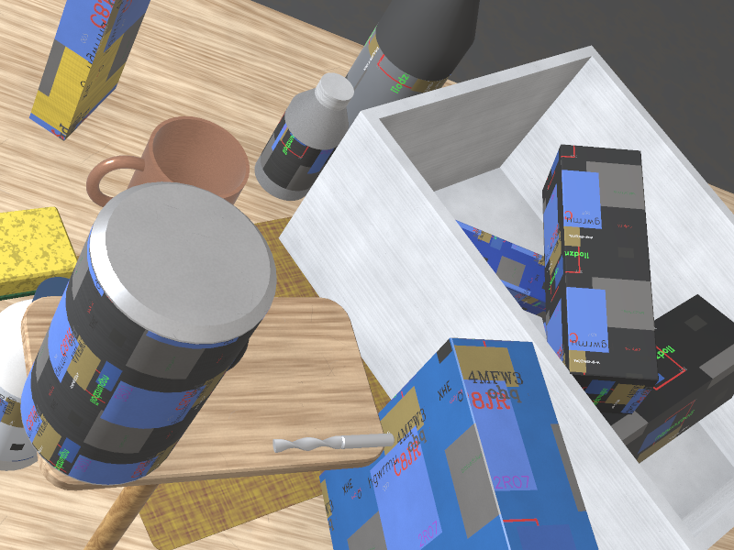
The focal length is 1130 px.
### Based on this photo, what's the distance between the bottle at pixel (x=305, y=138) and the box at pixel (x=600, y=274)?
Looks like 277 millimeters.

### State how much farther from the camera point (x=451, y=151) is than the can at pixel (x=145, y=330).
Point (x=451, y=151) is 665 millimeters farther back.

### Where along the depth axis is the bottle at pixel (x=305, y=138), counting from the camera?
I'd say 951 millimeters.

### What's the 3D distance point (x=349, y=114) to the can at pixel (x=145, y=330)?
I'd say 654 millimeters.

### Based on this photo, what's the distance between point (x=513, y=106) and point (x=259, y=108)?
Looks like 237 millimeters.

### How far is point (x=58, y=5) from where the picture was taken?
About 1025 millimeters.

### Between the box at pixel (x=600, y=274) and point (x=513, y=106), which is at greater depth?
My answer is point (x=513, y=106).

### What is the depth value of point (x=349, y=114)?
Point (x=349, y=114) sits about 997 millimeters away.

